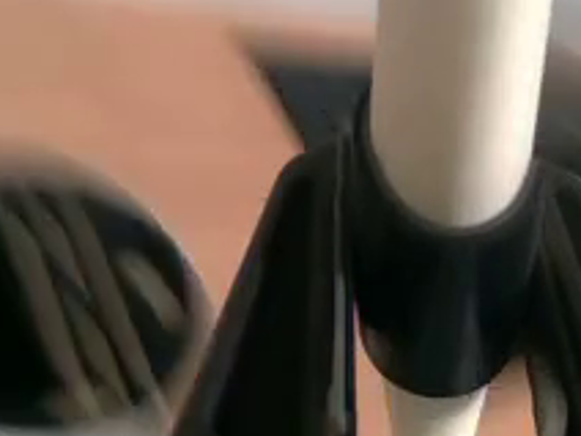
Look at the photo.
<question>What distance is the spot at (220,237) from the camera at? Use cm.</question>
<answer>70.9cm</answer>
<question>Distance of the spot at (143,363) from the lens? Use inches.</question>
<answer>14.0in</answer>
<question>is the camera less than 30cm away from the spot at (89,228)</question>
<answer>no</answer>
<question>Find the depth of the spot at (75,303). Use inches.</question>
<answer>14.2in</answer>
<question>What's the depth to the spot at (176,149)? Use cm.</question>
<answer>76.4cm</answer>
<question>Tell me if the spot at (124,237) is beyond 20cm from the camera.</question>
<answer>yes</answer>
